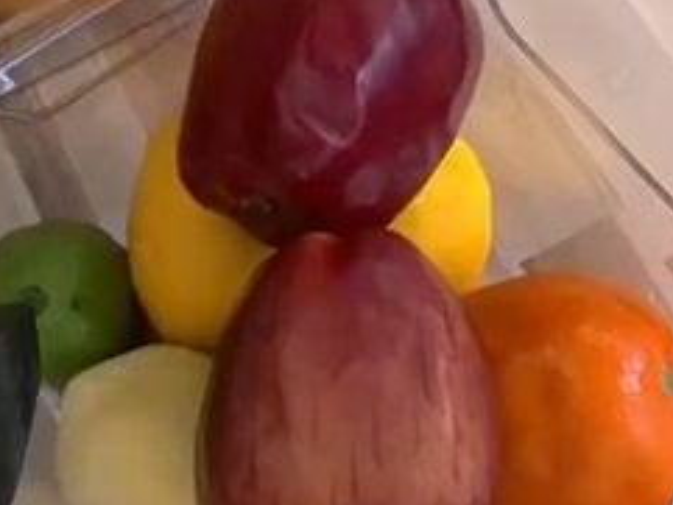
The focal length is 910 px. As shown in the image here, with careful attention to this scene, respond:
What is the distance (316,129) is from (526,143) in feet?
0.471

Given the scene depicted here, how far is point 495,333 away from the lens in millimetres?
226

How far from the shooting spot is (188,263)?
0.785ft

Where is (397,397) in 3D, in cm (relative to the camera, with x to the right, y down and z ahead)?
(1.1, 2.7, 17.4)

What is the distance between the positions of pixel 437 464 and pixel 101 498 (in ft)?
0.306

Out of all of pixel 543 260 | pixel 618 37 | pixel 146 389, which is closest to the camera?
pixel 146 389

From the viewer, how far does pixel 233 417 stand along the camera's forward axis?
0.582ft

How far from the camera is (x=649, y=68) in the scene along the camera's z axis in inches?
12.80

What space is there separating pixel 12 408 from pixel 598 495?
0.513ft

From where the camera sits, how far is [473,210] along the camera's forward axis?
0.861 feet

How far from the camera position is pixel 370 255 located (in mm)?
190

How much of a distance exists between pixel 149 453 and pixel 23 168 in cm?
12.9

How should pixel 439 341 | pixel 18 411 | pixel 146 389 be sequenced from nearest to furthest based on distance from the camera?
pixel 18 411
pixel 439 341
pixel 146 389

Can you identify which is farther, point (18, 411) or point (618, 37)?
point (618, 37)

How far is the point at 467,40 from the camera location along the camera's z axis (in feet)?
0.707

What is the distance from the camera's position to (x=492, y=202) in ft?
1.011

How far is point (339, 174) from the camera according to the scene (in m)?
0.193

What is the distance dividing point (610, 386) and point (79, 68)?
209 mm

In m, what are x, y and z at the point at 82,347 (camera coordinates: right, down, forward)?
(-0.067, 0.025, 0.237)

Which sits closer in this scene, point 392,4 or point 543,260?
point 392,4

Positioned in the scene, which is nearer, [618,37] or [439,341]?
[439,341]

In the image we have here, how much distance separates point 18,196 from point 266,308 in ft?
0.500

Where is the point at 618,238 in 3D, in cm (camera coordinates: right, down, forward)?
(9.4, -0.5, 30.6)
